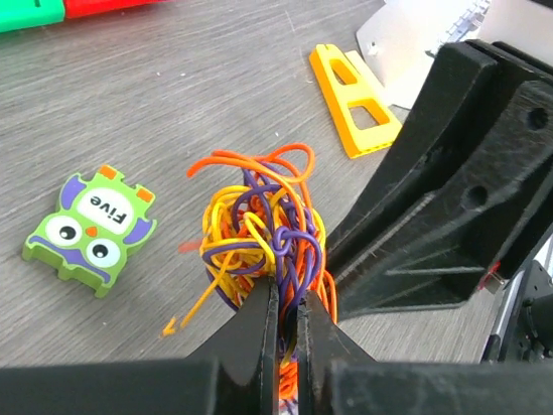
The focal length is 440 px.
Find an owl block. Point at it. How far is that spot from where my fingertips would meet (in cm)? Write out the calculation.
Where the fingertips would meet: at (289, 296), depth ~ 14.9 cm
Owl block: at (84, 241), depth ~ 23.7 cm
Forward = object depth - fingertip depth = 23.7 - 14.9 = 8.8 cm
Right of the fingertips ~ -11.4 cm
Down from the fingertips ~ -1.9 cm
Straight-line distance = sqrt(forward**2 + right**2 + down**2) = sqrt(8.8**2 + (-11.4)**2 + (-1.9)**2) = 14.5 cm
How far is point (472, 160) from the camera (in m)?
0.159
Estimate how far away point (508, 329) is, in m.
0.463
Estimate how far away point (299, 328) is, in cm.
11.3
